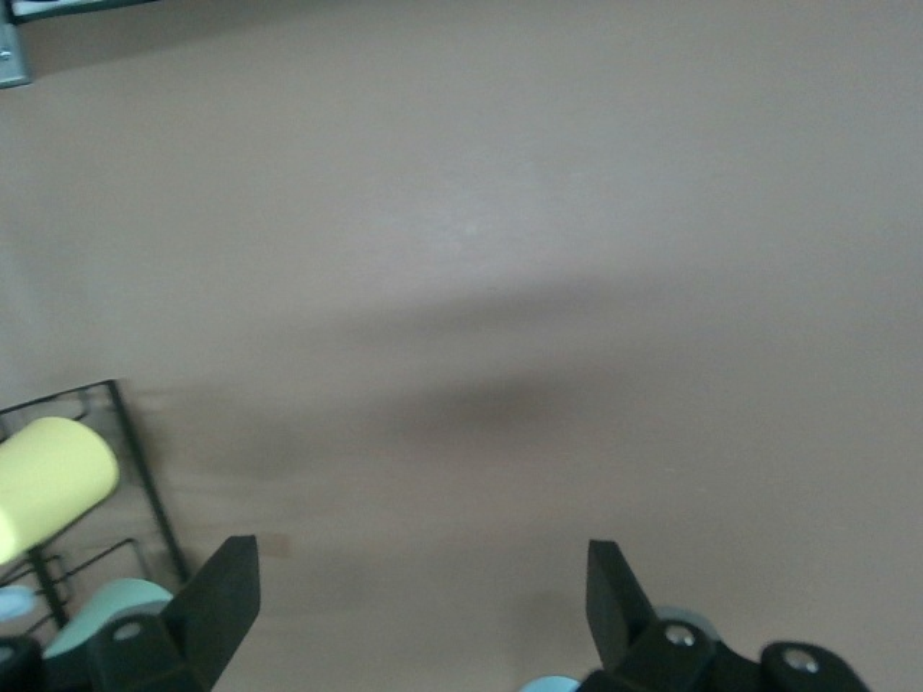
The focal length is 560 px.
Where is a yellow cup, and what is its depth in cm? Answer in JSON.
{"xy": [51, 475], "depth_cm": 36.9}
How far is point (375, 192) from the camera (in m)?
0.447
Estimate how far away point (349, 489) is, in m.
0.487
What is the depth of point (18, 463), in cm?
36.1
